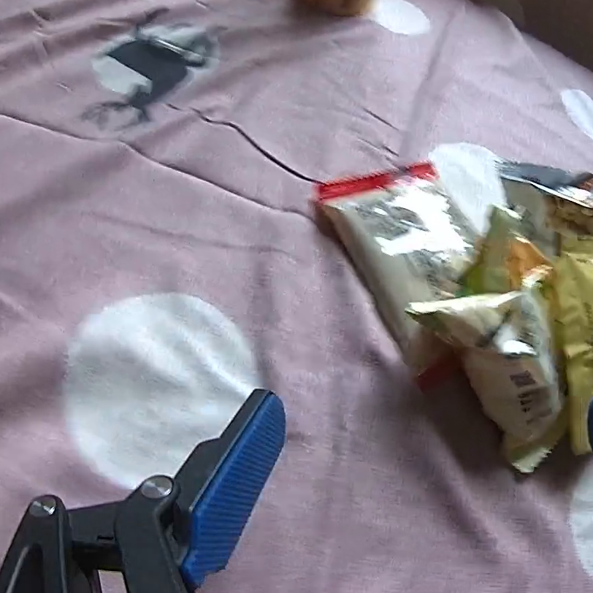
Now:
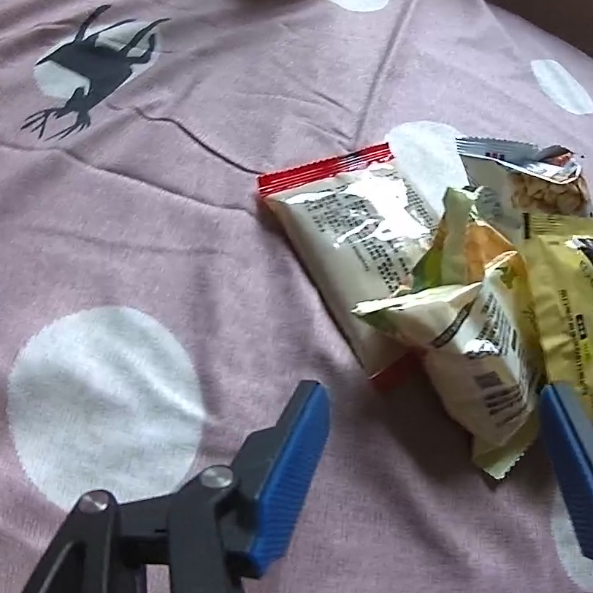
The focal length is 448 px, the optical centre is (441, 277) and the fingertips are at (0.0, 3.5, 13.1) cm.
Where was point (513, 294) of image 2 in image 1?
[547, 304]
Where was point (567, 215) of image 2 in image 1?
out of view
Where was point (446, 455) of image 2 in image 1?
[479, 447]
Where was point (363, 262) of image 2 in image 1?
[411, 268]
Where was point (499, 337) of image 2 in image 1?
[535, 342]
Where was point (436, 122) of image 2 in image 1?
[474, 144]
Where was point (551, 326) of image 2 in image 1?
[574, 335]
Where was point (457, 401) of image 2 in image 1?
[494, 397]
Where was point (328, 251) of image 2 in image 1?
[379, 257]
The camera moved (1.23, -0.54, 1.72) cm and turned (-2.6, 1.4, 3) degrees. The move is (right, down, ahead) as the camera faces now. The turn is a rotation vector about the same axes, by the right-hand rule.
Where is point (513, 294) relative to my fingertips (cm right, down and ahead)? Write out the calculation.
Match in image 1: (547, 304)
Lens distortion: too large to triangulate
Depth ~ 15.4 cm
Right of the camera = (x - centre x) * depth / focal length = (513 - 441) * 15.4 / 448 = 2.5 cm
Down from the camera = (y - centre y) * depth / focal length = (294 - 277) * 15.4 / 448 = 0.6 cm
Offset = (right, down, depth) - fingertips = (2.5, 0.6, 15.4) - (0.0, 3.5, 13.1) = (2.5, -2.9, 2.3) cm
Between the fingers? no
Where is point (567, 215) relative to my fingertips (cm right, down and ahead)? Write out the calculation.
Match in image 1: out of view, so can't triangulate
Depth ~ 18.8 cm
Right of the camera ~ 5.5 cm
Down from the camera ~ -2.7 cm
Offset = (right, down, depth) - fingertips = (5.5, -2.7, 18.8) - (0.0, 3.5, 13.1) = (5.5, -6.2, 5.7) cm
Between the fingers? no
